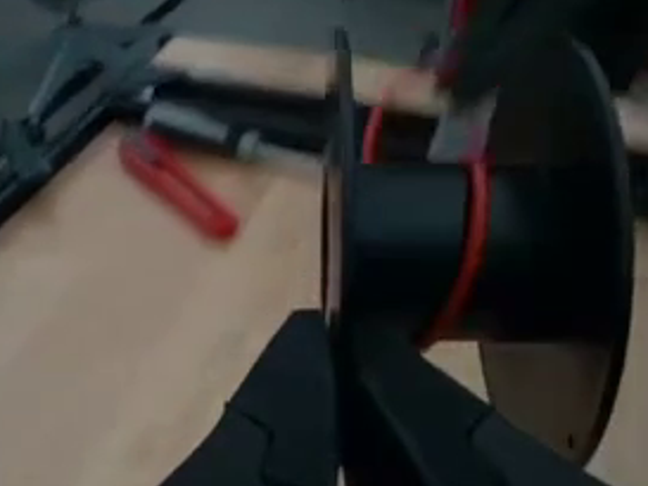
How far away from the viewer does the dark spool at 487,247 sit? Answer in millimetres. ~116 mm
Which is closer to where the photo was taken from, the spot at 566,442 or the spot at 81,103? The spot at 566,442
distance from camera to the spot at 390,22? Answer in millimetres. ~2761 mm
